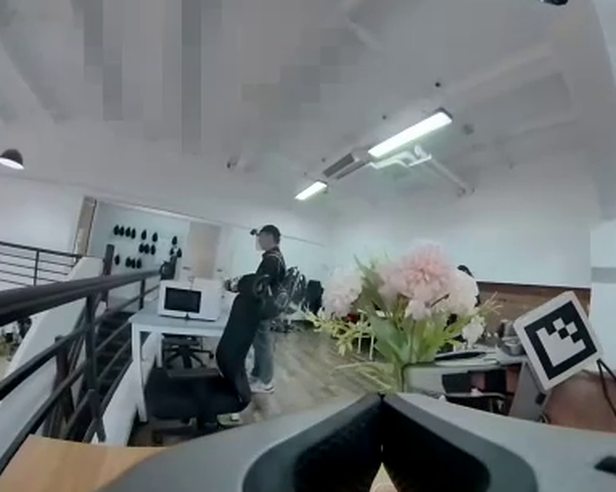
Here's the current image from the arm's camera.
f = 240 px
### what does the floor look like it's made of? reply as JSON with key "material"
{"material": "wood or wood-look planks"}

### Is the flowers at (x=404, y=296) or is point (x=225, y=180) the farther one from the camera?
point (x=225, y=180)

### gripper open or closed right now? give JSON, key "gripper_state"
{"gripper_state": "open"}

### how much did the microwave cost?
can't tell from the photo

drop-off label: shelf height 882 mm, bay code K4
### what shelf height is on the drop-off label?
The label gives a shelf height of 882 mm.

